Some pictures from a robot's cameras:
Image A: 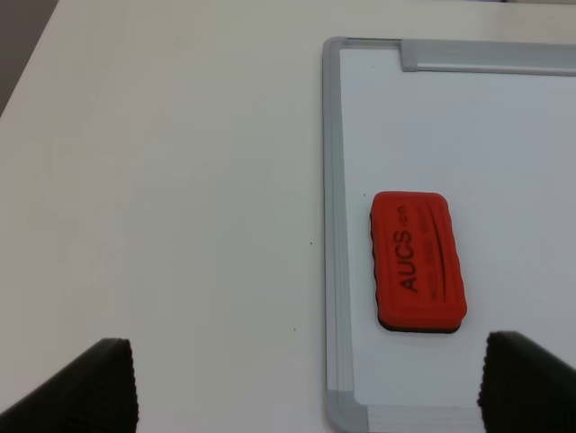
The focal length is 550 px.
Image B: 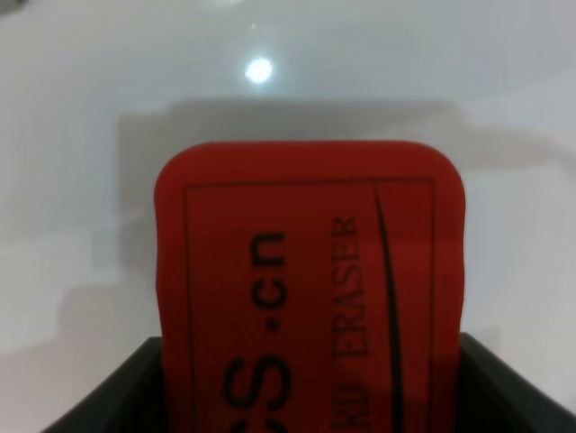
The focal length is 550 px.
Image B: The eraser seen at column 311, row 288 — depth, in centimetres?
9.0 cm.
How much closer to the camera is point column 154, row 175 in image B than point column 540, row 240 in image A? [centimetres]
28.6 cm.
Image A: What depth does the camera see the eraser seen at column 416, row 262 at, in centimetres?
38.6 cm.
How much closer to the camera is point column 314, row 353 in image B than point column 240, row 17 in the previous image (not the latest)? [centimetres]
51.7 cm.
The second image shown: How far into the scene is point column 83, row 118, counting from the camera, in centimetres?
13.3 cm.
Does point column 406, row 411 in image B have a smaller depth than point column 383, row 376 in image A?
Yes.
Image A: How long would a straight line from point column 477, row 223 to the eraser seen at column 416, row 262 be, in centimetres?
7.9 cm.
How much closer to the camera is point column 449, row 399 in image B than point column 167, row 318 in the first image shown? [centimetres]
28.4 cm.
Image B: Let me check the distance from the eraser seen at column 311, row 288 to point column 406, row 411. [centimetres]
2.6 cm.
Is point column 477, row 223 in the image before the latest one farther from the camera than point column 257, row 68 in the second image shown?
Yes.
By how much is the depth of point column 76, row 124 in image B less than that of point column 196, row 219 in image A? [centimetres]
30.0 cm.
